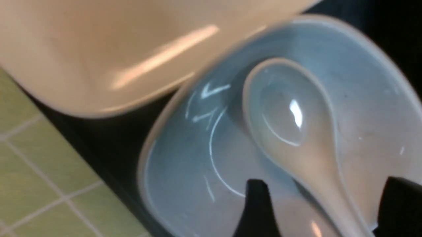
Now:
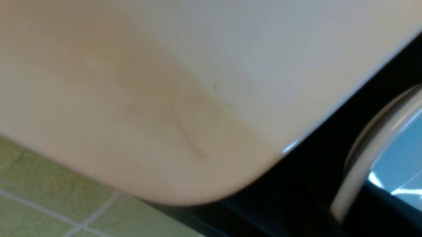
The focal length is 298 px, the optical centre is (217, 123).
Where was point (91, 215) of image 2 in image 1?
[13, 132]
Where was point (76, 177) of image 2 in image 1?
[8, 96]
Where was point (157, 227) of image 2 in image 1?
[62, 160]
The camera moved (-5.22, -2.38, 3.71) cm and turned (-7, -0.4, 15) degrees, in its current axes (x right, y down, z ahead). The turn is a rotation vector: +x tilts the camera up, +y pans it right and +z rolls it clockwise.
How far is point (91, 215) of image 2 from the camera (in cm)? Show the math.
In image 1: (13, 132)
Lens distortion: small
With the camera's turn undone = (13, 132) rotated by (7, 0.4, -15) degrees = (22, 148)
Parallax in x = 22 - 91 = -69 px
Pixels from centre = 22 - 217 = -195 px
Depth = (focal length × move right - pixels from centre × move ahead) / parallax = (298 × (-5.22) - (-195) × 3.71) / (-69) = (-1555.56 - (-723.45)) / (-69) = -832.11 / (-69) = 12.1 cm
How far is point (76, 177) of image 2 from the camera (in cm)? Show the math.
In image 1: (8, 96)
Lens distortion: small
With the camera's turn undone = (8, 96) rotated by (7, 0.4, -15) degrees = (5, 115)
Parallax in x = 5 - 76 = -71 px
Pixels from centre = 5 - 217 = -212 px
Depth = (focal length × move right - pixels from centre × move ahead) / parallax = (298 × (-5.22) - (-212) × 3.71) / (-71) = (-1555.56 - (-786.52)) / (-71) = -769.04 / (-71) = 10.8 cm
